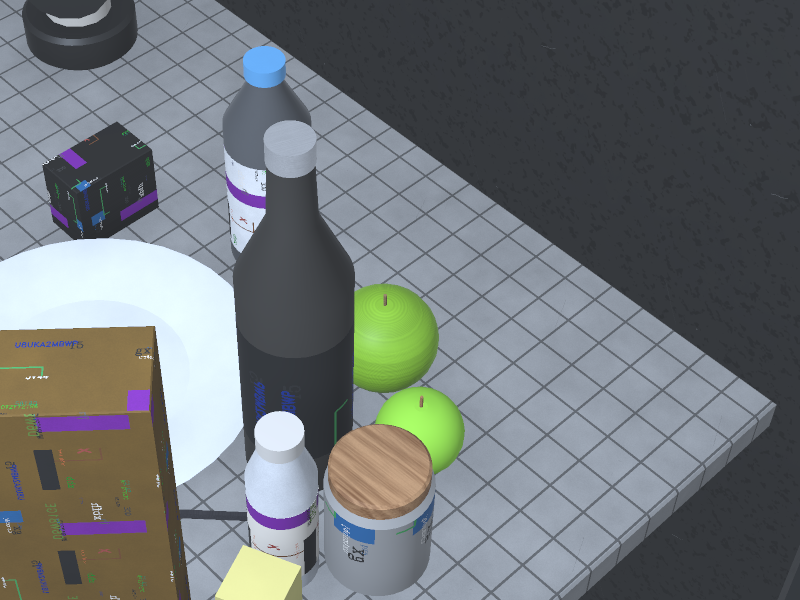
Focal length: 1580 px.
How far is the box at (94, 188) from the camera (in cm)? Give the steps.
True span ≈ 9.3 cm
Edge pixels: (52, 213), (152, 156)
Apparent span = √((152 − 52)² + (213 − 156)²) = 115 px
Depth = focal length × true span ÷ apparent span = 1580 × 9.3 ÷ 115 = 127.8 cm
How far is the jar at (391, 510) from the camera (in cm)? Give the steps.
True span ≈ 6.9 cm
Edge pixels: (324, 510), (433, 510)
Apparent span = 433 − 324 = 109 px
Depth = focal length × true span ÷ apparent span = 1580 × 6.9 ÷ 109 = 100.0 cm
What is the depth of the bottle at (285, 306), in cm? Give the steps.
True span ≈ 7.3 cm
Edge pixels: (235, 306), (353, 306)
Apparent span = 353 − 235 = 118 px
Depth = focal length × true span ÷ apparent span = 1580 × 7.3 ÷ 118 = 97.7 cm
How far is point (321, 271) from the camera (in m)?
0.951
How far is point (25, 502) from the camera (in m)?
0.840
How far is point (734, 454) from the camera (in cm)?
116.1
